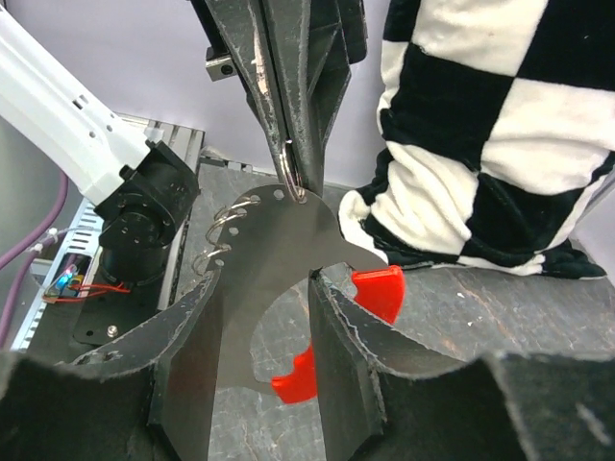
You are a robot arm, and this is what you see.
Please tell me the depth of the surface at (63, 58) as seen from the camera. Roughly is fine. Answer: 57 cm
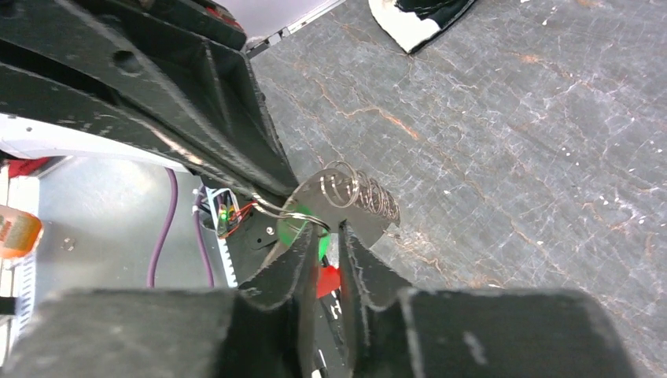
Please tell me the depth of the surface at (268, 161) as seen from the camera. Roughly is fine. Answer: 15 cm
